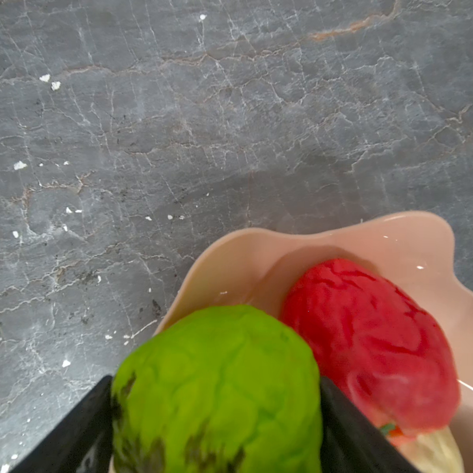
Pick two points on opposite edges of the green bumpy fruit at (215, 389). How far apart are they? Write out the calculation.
True size ≈ 5.9 cm
Opposite edges: (112, 389), (319, 389)
Size in pixels = 319 - 112 = 207 px
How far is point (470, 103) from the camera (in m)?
0.22
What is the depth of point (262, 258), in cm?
12.1
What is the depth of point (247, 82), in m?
0.19
